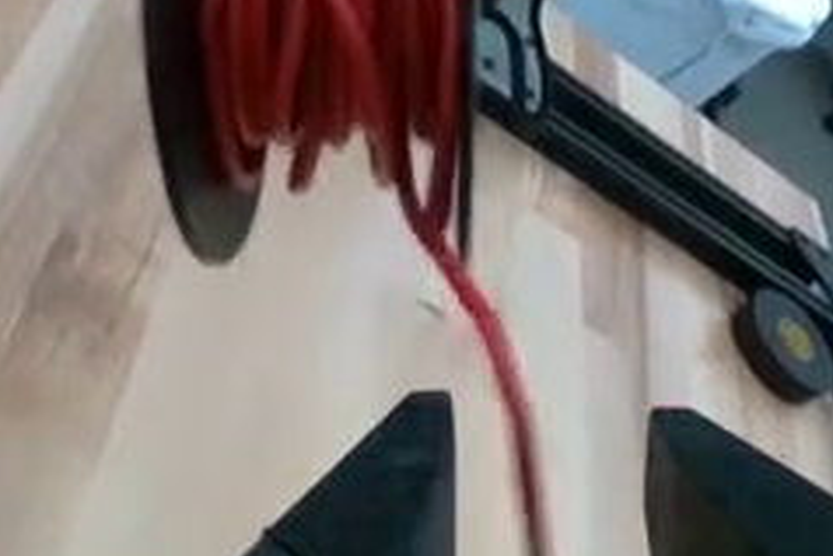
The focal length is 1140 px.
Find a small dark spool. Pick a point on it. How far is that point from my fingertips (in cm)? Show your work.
Where the fingertips would meet: at (559, 448), depth ≈ 10.9 cm
Small dark spool: at (775, 330), depth ≈ 70.6 cm
Forward = object depth − fingertip depth = 70.6 − 10.9 = 59.7 cm
Right of the fingertips ≈ 19.2 cm
Down from the fingertips ≈ 2.8 cm
Distance = √(forward² + right² + down²) = √(59.7² + 19.2² + 2.8²) = 62.8 cm
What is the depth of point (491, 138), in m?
0.655
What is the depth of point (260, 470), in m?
0.416
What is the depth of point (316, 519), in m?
0.077
